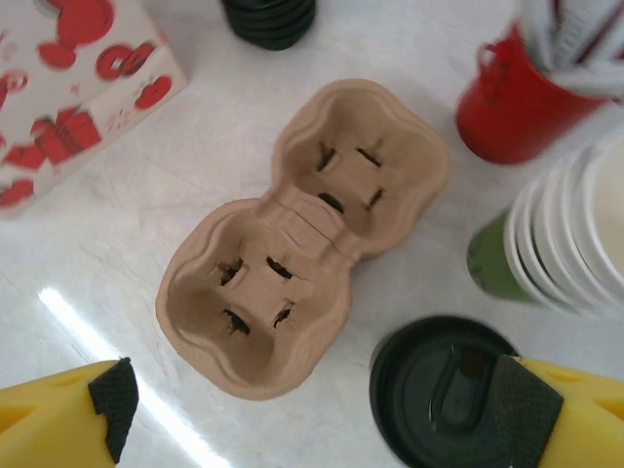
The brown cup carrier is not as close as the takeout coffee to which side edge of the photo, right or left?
right

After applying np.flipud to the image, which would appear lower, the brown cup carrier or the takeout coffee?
the brown cup carrier

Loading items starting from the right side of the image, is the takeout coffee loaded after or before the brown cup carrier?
before

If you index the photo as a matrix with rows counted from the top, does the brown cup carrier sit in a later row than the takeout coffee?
no

